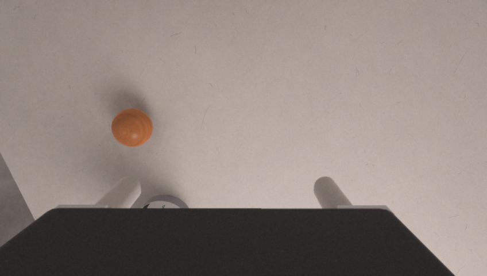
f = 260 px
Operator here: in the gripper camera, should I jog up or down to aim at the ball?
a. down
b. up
b.
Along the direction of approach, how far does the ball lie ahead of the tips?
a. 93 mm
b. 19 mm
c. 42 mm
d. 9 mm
a.
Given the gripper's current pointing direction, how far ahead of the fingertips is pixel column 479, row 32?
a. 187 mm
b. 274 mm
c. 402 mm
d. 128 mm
d.
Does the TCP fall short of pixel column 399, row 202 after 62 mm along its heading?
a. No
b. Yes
b.
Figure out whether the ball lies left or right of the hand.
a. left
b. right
a.
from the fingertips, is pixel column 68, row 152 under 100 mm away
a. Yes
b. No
b.
